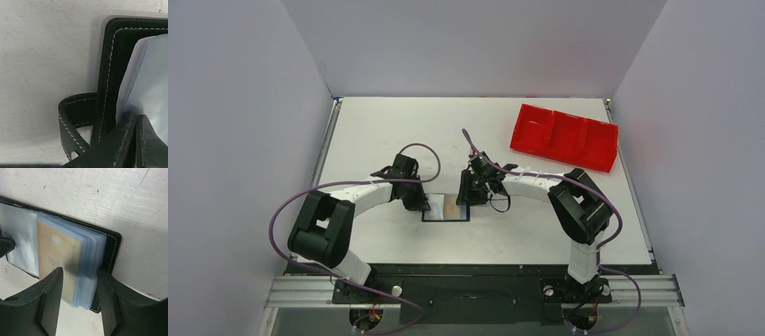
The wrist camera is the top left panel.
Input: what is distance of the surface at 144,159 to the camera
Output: 7.9 centimeters
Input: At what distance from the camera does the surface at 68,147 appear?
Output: 13.2 centimeters
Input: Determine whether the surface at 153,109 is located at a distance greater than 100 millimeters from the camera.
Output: Yep
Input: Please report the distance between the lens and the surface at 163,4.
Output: 11.7 centimeters
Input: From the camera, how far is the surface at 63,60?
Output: 12.4 centimeters
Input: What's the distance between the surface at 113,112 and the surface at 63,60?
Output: 4.0 centimeters
